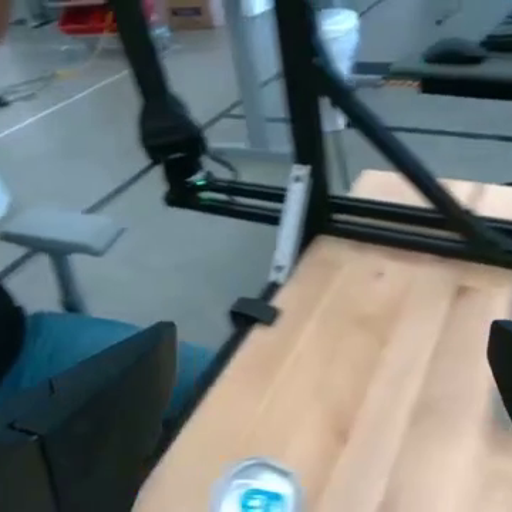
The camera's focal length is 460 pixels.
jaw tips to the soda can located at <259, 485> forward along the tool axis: 10 cm
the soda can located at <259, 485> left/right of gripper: Left
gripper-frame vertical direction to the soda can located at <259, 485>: Down
